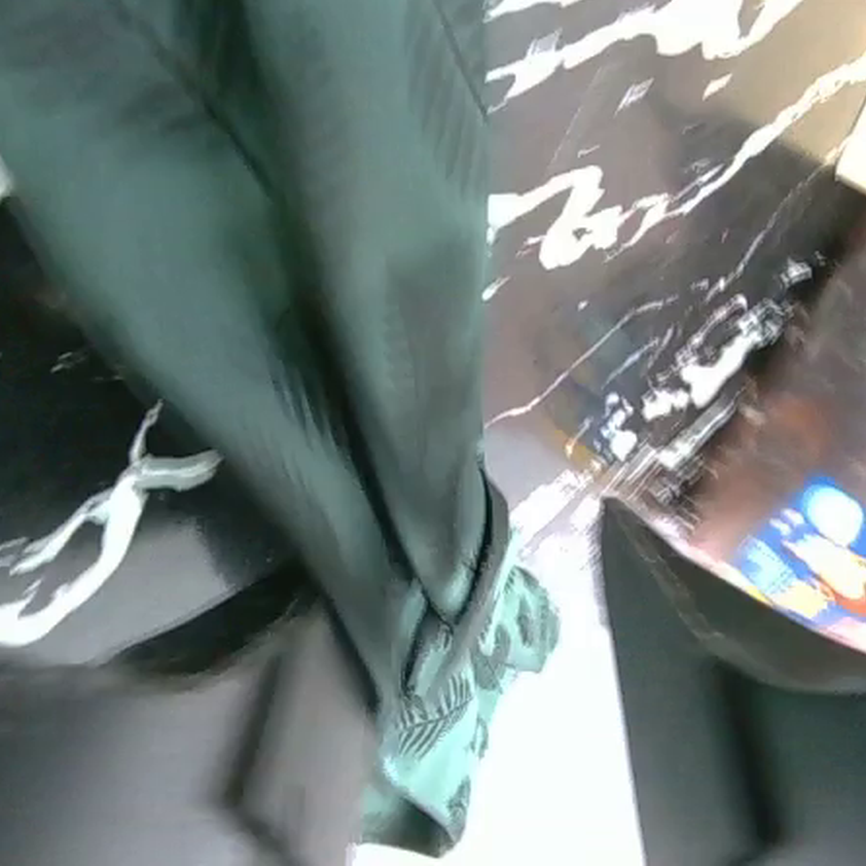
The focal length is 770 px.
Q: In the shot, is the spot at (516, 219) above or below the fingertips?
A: above
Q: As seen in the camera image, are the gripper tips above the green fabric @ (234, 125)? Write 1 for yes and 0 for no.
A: 0
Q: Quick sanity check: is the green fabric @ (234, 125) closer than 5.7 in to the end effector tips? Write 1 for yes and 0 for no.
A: 1
